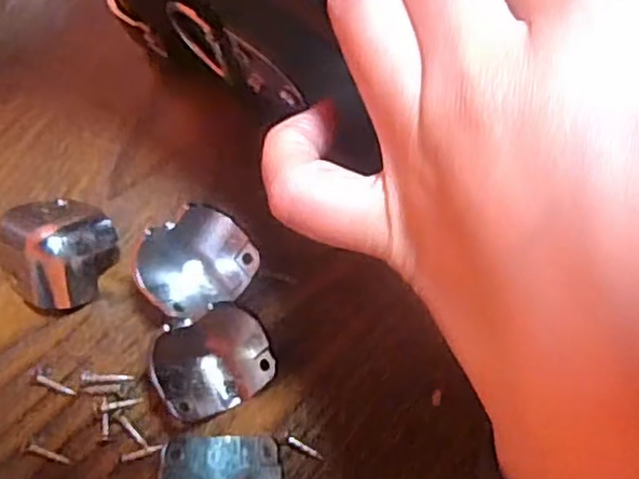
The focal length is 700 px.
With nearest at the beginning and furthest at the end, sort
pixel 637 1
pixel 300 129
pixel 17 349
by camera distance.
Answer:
pixel 637 1, pixel 300 129, pixel 17 349

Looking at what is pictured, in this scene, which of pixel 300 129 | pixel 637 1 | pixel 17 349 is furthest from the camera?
pixel 17 349

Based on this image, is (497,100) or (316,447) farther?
(316,447)

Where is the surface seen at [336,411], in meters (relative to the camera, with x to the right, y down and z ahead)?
(0.006, 0.057, 0.226)

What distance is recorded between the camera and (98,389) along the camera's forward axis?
0.233 meters

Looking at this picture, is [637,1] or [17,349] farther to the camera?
[17,349]

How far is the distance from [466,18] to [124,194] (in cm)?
16.1

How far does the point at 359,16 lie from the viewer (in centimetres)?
13.6

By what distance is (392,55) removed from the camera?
13.3cm

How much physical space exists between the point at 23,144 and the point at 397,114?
0.174 m

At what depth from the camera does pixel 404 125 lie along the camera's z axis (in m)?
0.133

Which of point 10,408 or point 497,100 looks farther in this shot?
point 10,408

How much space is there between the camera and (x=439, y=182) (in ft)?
0.424

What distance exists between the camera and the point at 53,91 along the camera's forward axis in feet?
0.879

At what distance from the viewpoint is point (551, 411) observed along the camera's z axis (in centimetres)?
11.9

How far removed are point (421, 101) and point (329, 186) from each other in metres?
0.027

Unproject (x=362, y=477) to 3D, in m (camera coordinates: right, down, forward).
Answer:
(0.014, 0.076, 0.217)

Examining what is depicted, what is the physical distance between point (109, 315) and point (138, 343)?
0.014 m

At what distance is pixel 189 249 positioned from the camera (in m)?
0.232

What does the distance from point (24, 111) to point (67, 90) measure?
0.016m

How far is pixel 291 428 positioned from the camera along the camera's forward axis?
0.223 m

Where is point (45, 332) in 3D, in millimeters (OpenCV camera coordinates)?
(-89, 32, 243)
